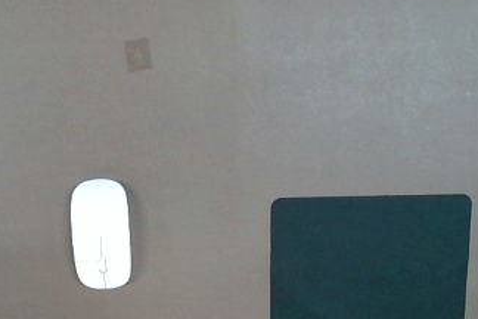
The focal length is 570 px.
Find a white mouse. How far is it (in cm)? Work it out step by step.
Pixel: (101, 200)
Edge pixels: (97, 179), (104, 288)
Span in pixels = √((104 - 97)² + (288 - 179)²) = 109 px
True span ≈ 11.2 cm
Distance from the camera = focal length × true span / span in pixels = 570 × 11.2 / 109 = 58.6 cm
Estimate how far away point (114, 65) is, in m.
0.566
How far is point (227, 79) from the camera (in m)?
0.567
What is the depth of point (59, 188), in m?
0.587
